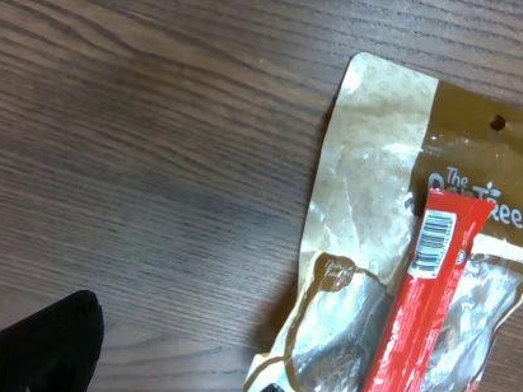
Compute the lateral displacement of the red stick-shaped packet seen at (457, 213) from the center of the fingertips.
right 6.7 centimeters
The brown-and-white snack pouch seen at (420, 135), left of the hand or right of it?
right
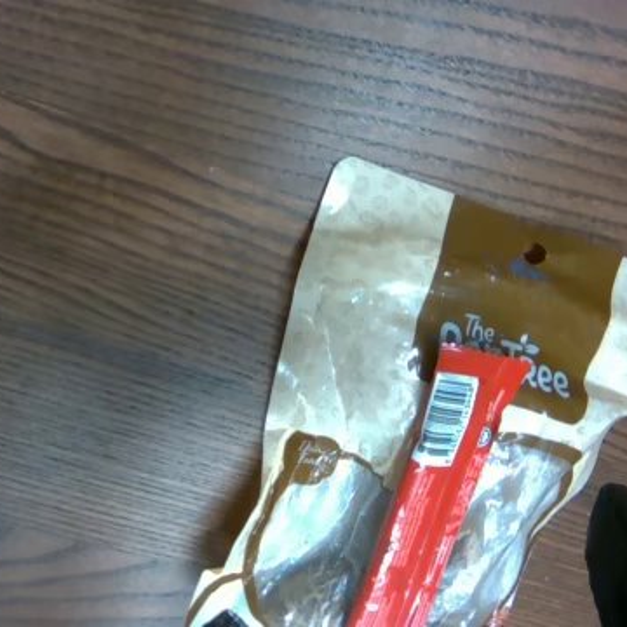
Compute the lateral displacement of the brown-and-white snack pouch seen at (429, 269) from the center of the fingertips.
right 5.2 centimeters
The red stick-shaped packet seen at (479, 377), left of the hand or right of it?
right
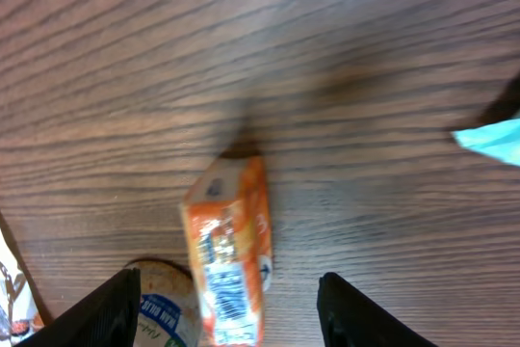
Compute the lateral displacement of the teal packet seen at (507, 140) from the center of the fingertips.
right 9.9 centimeters
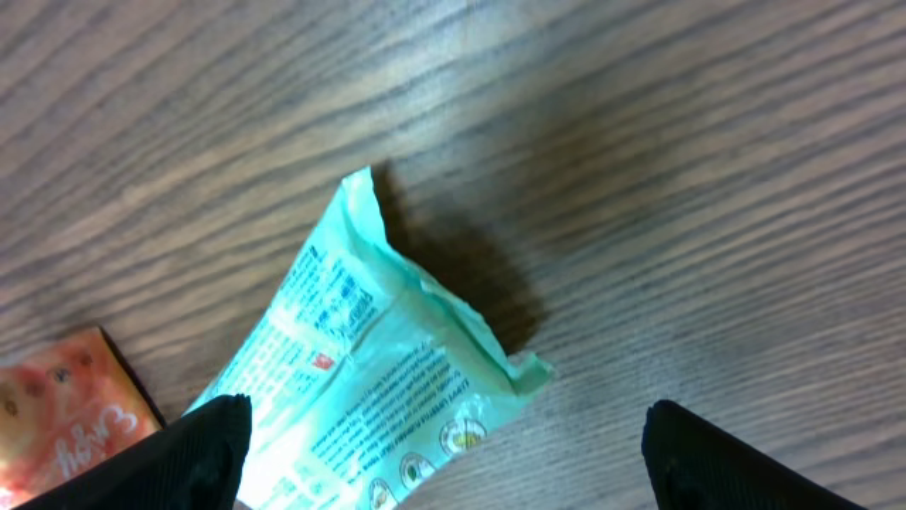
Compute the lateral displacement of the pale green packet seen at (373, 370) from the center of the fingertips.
left 2.1 centimeters
